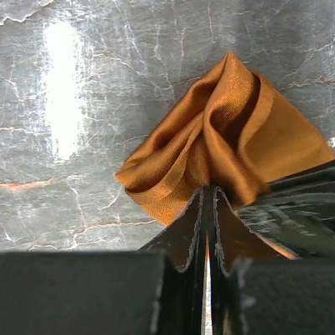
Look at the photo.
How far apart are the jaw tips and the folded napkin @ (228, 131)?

Around 3cm to the folded napkin @ (228, 131).

